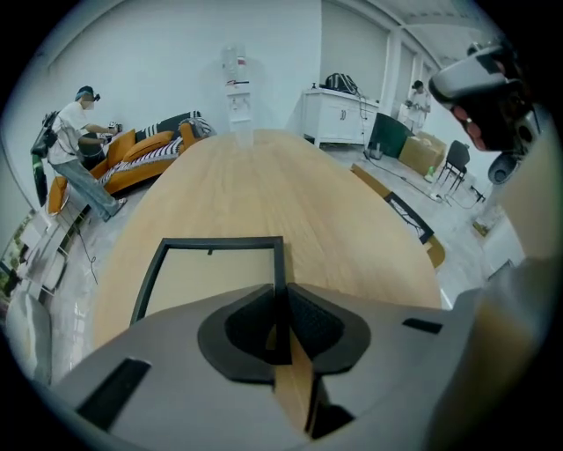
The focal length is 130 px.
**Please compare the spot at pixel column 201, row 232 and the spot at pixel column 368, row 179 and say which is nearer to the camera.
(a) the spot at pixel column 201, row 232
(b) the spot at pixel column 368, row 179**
(a) the spot at pixel column 201, row 232

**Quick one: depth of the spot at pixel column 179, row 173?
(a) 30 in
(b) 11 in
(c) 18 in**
(b) 11 in

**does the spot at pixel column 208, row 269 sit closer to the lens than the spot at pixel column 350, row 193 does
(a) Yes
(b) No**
(a) Yes

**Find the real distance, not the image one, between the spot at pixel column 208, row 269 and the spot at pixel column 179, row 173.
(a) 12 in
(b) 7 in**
(a) 12 in

